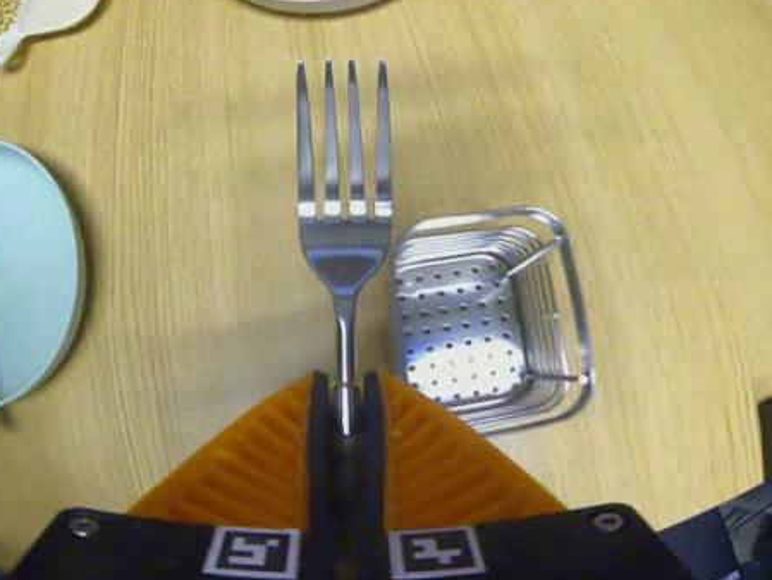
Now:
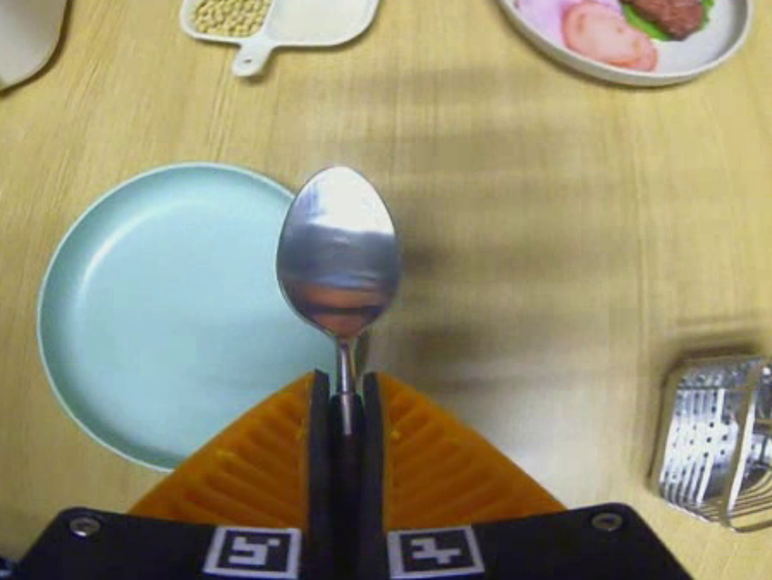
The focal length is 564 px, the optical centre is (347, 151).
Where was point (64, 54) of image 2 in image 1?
out of view
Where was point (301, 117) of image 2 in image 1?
[48, 93]
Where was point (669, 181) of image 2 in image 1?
[369, 93]
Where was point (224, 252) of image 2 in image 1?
out of view
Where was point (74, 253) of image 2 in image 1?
out of view
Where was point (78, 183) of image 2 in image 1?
out of view
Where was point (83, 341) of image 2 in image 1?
out of view
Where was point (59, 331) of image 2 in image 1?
out of view
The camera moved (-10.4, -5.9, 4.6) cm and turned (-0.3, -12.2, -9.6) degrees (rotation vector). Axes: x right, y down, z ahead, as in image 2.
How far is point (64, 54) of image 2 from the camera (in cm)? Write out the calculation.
Same point in image 1: out of view, so can't triangulate
Estimated depth ~ 47.9 cm
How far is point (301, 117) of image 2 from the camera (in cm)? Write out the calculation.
Same point in image 1: (48, 93)
Lens distortion: too large to triangulate
Estimated depth ~ 39.5 cm
